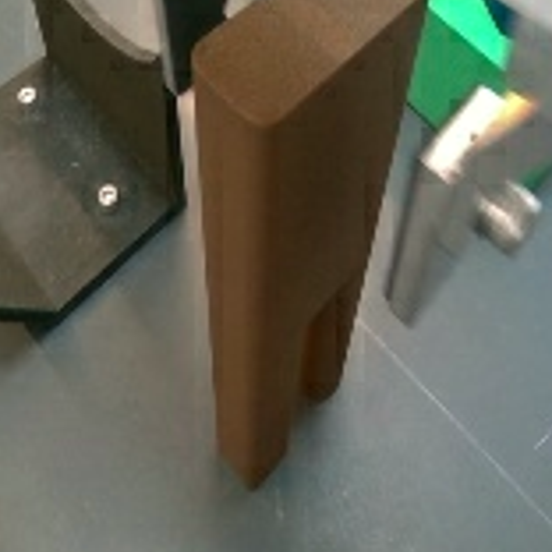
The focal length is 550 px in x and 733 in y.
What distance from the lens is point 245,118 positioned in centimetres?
10.2

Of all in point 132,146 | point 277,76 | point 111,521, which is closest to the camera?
point 277,76

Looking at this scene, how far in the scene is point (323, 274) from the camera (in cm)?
15.9

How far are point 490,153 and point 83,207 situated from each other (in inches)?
8.71

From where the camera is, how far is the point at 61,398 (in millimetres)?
238

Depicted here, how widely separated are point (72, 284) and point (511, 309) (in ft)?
0.687

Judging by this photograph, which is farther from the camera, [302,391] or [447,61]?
[447,61]

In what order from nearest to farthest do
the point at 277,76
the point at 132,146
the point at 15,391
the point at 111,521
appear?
the point at 277,76
the point at 111,521
the point at 15,391
the point at 132,146

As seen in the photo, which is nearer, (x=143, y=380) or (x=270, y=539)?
(x=270, y=539)

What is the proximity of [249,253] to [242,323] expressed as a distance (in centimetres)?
2.5

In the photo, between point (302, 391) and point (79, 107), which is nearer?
point (302, 391)

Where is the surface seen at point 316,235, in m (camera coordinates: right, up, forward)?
(0.010, 0.008, 0.140)

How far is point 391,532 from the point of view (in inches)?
8.66

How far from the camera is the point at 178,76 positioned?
149 mm

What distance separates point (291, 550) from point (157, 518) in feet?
0.176

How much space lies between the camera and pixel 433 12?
0.287 m

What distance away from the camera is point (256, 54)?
0.360 ft

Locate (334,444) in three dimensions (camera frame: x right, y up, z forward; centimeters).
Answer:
(2.5, -5.3, 23.5)

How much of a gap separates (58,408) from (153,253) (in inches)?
2.83

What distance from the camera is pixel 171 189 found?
27.5 centimetres

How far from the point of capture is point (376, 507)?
22.4 centimetres

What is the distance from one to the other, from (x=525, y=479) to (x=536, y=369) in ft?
0.138

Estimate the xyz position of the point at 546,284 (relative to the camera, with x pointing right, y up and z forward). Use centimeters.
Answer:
(13.5, -0.3, 27.6)
